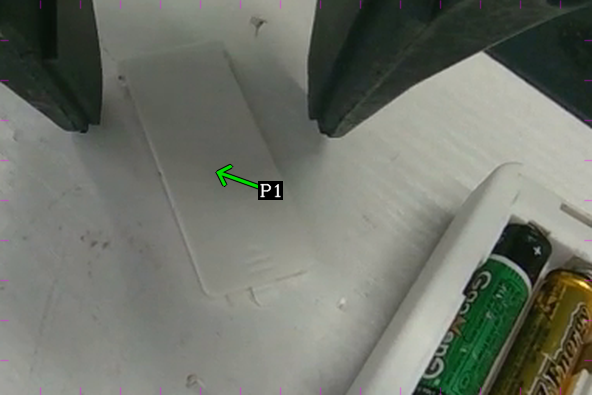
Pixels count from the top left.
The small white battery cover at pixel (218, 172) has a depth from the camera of 15cm.
